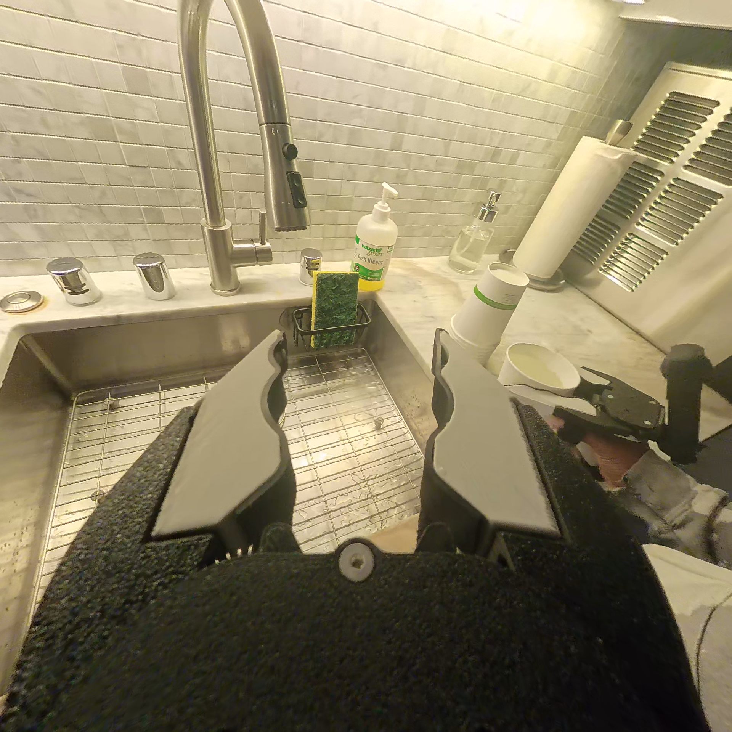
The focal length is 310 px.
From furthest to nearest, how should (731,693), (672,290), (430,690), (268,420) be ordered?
(672,290), (731,693), (268,420), (430,690)

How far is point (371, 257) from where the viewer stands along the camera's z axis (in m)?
0.587

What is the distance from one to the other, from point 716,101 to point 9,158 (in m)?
1.134

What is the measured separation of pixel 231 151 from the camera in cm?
48.1

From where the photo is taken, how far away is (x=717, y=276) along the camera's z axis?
23.56 inches

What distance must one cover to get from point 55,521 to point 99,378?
0.231m

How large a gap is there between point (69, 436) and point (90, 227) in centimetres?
33.2

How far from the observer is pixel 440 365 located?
12.1cm

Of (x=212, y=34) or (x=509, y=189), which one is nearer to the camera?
(x=212, y=34)

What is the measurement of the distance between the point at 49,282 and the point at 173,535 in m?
0.656

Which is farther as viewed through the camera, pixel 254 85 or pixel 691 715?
pixel 254 85

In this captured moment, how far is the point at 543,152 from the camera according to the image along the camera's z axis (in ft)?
2.325

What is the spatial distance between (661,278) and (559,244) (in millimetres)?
218

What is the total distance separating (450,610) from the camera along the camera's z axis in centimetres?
4.6

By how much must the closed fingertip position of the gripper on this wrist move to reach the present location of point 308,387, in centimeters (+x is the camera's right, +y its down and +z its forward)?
(-12.5, 6.0, 51.3)

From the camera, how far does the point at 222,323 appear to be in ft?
1.841

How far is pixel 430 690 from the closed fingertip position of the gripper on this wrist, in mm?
127

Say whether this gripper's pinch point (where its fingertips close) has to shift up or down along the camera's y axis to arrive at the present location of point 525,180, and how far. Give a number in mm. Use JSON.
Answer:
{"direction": "up", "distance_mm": 437}

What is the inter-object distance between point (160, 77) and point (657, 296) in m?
0.987

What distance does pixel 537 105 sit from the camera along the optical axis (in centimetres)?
62.1

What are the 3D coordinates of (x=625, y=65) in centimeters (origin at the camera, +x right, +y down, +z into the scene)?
(53.2, -61.8, 63.0)

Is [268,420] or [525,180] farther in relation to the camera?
[525,180]

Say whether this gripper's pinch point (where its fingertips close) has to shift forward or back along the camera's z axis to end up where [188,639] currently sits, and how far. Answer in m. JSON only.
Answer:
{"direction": "back", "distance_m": 0.109}

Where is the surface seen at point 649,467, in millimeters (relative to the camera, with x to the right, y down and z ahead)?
(312, 112, 338)

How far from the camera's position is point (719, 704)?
0.147 m

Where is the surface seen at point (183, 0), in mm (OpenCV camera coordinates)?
(-175, -350, 294)

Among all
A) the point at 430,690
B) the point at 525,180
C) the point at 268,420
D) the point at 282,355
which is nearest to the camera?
the point at 430,690
